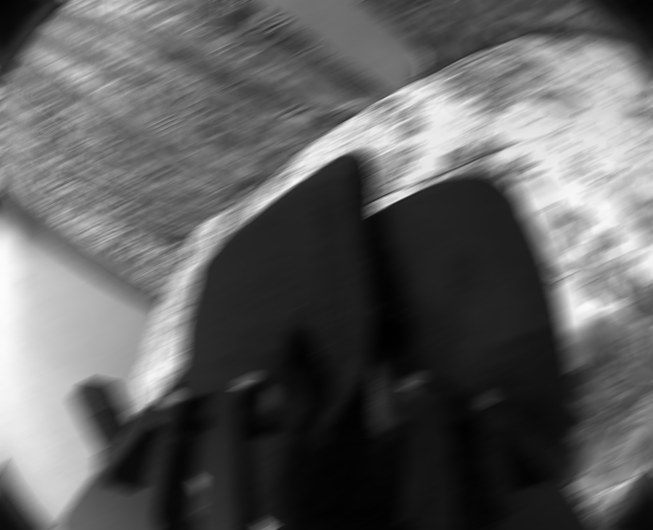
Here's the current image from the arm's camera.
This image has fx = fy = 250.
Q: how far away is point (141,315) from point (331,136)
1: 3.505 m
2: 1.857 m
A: 2: 1.857 m
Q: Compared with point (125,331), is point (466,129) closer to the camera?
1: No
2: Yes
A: 2: Yes
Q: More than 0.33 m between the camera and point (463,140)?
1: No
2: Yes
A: 1: No
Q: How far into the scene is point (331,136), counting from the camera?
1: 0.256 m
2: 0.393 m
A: 2: 0.393 m
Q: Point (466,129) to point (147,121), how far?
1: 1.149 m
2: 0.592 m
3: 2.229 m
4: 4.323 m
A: 2: 0.592 m
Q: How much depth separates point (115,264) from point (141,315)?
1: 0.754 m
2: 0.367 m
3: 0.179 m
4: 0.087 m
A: 1: 0.754 m
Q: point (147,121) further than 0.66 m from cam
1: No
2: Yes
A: 1: No
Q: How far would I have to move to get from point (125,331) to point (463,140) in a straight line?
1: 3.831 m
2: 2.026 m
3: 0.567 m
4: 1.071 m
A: 2: 2.026 m
